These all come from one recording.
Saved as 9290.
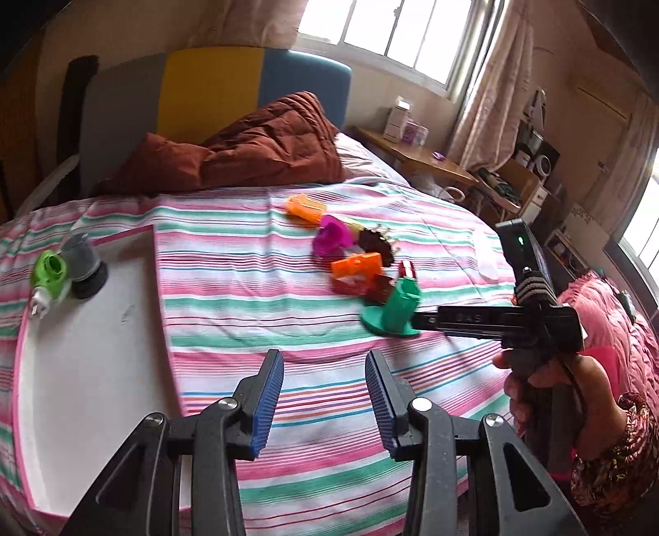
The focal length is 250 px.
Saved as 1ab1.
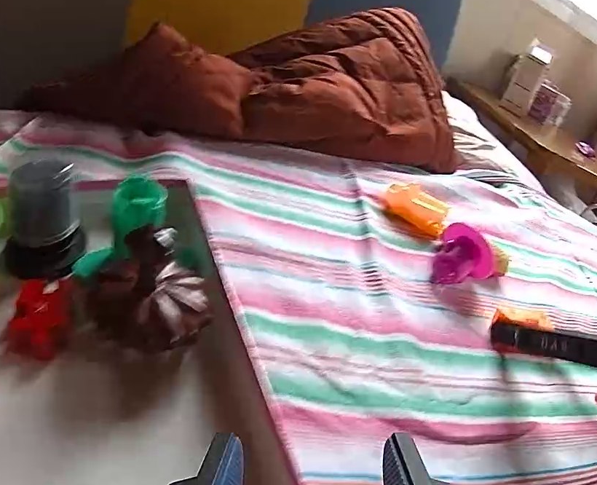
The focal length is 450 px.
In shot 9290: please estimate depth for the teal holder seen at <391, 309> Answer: approximately 10.0 in
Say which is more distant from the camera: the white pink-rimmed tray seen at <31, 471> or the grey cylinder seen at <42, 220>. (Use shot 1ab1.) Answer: the grey cylinder
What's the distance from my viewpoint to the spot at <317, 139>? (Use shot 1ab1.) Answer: approximately 19.3 in
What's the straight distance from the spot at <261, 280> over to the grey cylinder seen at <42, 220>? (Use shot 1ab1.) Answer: approximately 5.8 in
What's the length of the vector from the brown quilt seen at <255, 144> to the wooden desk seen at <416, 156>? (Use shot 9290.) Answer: approximately 31.2 in
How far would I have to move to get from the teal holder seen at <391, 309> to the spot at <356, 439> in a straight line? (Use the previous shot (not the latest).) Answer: approximately 5.3 in
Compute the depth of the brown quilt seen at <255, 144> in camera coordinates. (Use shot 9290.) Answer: approximately 16.6 in
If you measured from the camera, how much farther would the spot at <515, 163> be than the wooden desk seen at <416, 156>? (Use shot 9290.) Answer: approximately 18.8 in
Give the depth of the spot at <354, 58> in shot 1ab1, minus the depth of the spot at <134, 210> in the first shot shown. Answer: 10.9 in
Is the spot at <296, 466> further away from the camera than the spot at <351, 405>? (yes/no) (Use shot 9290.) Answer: no
